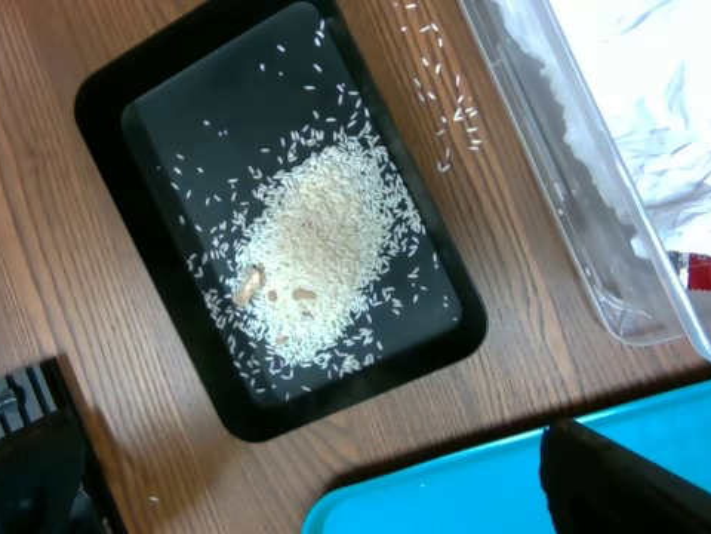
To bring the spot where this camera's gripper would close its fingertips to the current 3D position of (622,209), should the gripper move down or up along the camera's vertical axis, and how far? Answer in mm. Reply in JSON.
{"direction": "up", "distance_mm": 63}

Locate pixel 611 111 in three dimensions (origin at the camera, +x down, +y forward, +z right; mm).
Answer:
(-88, 285, 144)

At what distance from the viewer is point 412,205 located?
33.2cm

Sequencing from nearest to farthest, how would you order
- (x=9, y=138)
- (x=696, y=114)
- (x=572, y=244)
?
(x=696, y=114) → (x=572, y=244) → (x=9, y=138)

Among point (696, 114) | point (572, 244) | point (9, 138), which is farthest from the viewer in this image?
point (9, 138)

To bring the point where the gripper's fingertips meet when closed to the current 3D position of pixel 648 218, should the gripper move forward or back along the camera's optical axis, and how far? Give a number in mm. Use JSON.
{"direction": "forward", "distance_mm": 133}

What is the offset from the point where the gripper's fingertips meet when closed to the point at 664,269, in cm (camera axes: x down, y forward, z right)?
(-3.3, 13.3, 14.8)

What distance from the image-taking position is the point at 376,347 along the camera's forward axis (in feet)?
1.120

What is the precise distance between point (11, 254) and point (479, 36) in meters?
0.384

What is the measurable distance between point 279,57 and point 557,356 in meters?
0.279

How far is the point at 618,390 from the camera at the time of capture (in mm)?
333

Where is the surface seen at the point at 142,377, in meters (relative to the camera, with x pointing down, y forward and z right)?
(0.086, 0.359, -0.165)

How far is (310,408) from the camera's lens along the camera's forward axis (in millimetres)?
346

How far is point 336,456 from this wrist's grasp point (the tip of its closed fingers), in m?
0.277

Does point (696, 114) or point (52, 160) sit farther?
point (52, 160)

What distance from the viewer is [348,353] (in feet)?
1.125

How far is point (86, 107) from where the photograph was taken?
32.4 centimetres

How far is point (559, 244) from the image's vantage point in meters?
0.328

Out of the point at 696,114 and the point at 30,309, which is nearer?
the point at 696,114

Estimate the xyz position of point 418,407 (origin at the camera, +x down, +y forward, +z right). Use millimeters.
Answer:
(99, 344, 44)

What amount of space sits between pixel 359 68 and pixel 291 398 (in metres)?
0.236

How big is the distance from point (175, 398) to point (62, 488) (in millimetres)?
293

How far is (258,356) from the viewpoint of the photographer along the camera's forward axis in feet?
1.145

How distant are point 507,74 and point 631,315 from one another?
0.175 m

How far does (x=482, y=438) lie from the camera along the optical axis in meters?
0.342

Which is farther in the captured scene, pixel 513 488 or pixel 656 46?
pixel 513 488

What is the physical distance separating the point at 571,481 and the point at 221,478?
0.330 m
